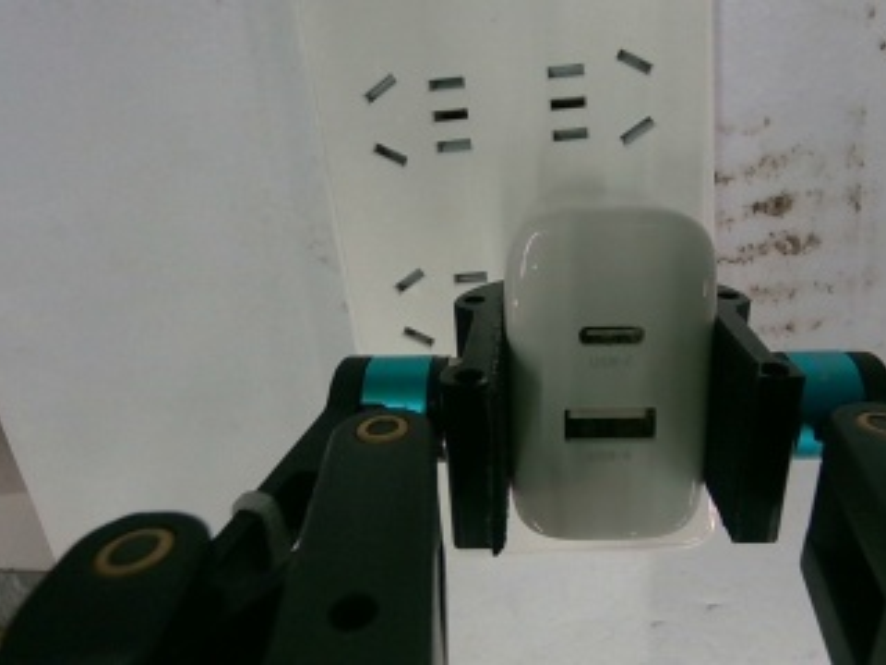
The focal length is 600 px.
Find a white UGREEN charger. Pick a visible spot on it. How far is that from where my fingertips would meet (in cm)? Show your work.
Where the fingertips would meet: pixel (583, 378), depth ≈ 11.2 cm
White UGREEN charger: pixel (613, 267), depth ≈ 9.3 cm
Ahead = object depth − fingertip depth = 9.3 − 11.2 = -1.9 cm
Right of the fingertips ≈ 0.3 cm
Down from the fingertips ≈ -1.8 cm
Distance = √(ahead² + right² + down²) = √((-1.9)² + 0.3² + (-1.8)²) = 2.6 cm
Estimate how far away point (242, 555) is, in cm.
6.5
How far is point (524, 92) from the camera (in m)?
0.125
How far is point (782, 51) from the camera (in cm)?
14.6
